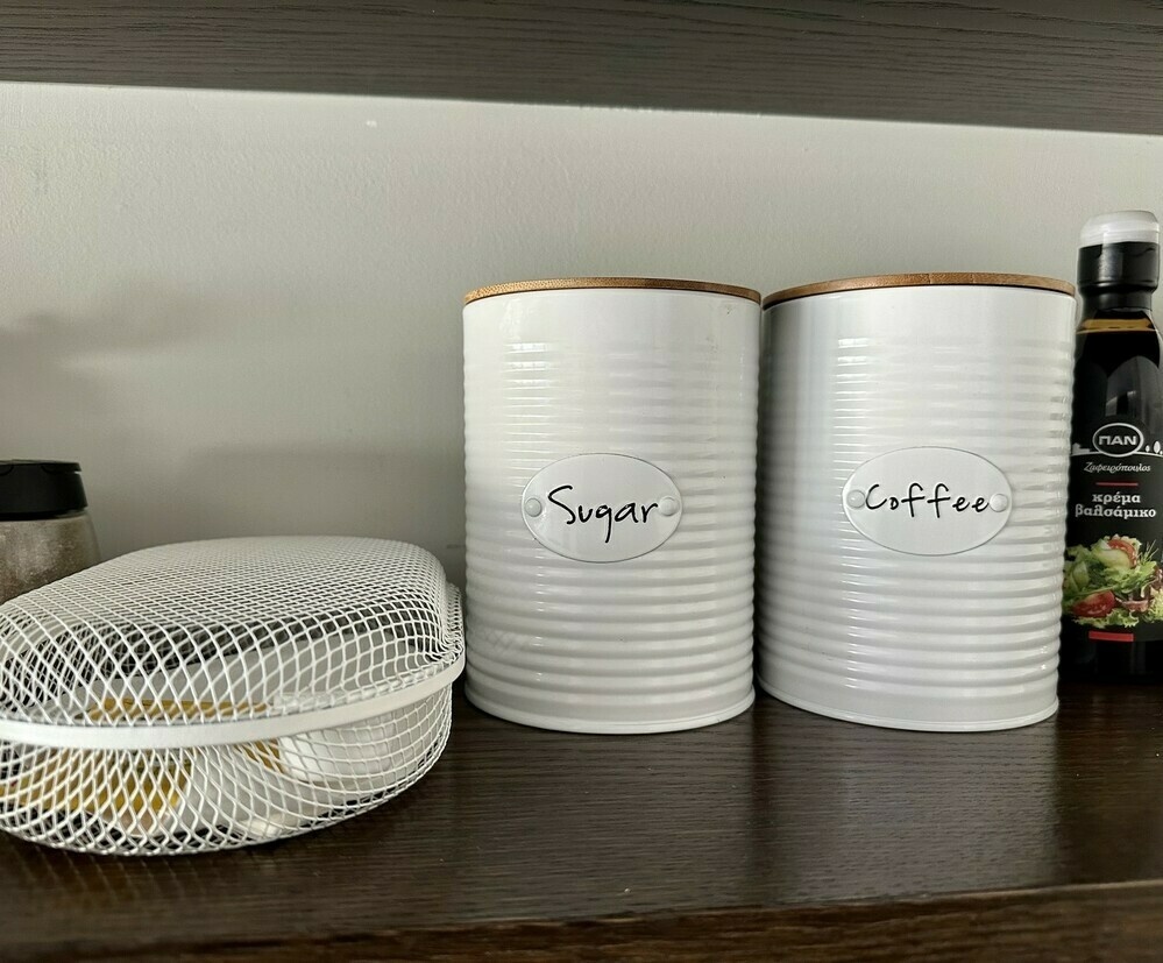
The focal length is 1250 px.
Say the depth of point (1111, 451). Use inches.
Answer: Roughly 20.2 in
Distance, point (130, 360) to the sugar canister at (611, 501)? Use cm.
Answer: Roughly 23.7 cm
